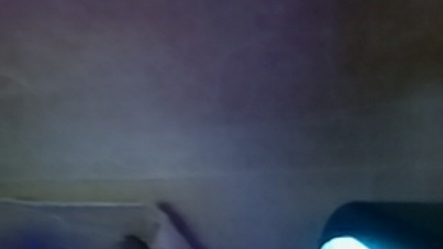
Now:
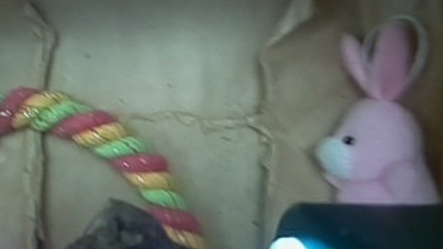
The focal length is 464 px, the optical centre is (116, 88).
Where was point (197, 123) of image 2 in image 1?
out of view
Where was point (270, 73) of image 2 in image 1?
out of view
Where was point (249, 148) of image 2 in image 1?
out of view
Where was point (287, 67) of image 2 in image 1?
out of view
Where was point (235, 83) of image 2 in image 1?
out of view
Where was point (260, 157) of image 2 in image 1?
out of view
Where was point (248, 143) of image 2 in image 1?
out of view
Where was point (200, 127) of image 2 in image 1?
out of view
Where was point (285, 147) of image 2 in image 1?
out of view
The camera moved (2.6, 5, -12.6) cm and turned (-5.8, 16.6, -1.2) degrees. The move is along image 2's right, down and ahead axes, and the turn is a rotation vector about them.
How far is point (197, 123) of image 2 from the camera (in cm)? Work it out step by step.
Same point in image 1: out of view, so can't triangulate
Estimated depth ≈ 20.8 cm
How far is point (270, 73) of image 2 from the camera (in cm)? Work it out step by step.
Same point in image 1: out of view, so can't triangulate
Estimated depth ≈ 20.7 cm
